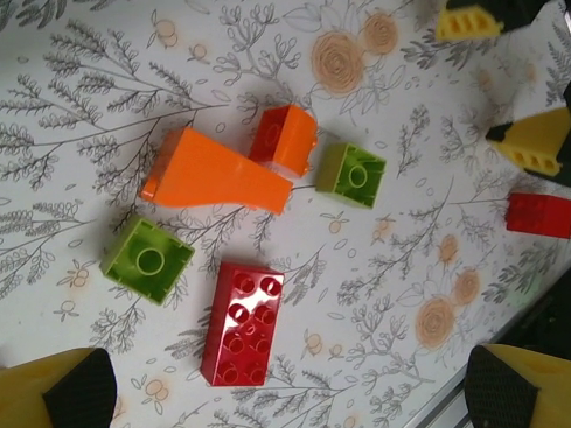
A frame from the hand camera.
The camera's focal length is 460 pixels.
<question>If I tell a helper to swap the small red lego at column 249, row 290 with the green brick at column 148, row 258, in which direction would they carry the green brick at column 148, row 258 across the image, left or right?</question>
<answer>right</answer>
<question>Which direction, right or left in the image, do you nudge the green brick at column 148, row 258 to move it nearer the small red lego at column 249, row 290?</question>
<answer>right</answer>
